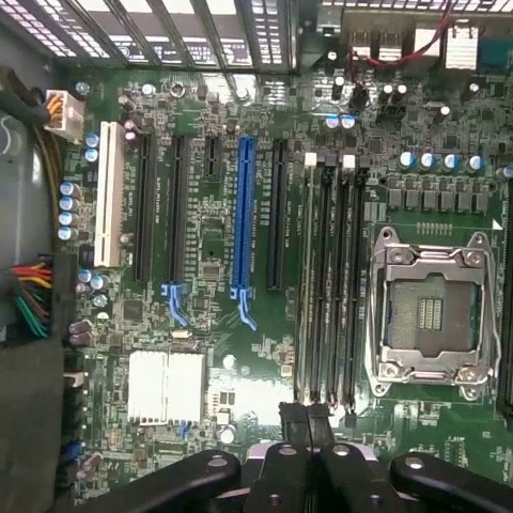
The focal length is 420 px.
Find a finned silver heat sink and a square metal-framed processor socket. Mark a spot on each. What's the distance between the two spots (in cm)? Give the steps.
Finned silver heat sink: at (166, 386), depth: about 25.3 cm
Square metal-framed processor socket: at (435, 310), depth: about 25.4 cm
Offset in the image plane: about 16.9 cm
Depth offset = 25.4 - 25.3 = 0.1 cm
Distance = sqrt(offset in the image plane^2 + depth offset^2) = sqrt(16.9^2 + 0.1^2) = 16.9 cm
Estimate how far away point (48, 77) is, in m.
0.25
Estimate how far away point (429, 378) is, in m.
0.25
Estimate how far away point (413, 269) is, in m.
0.25
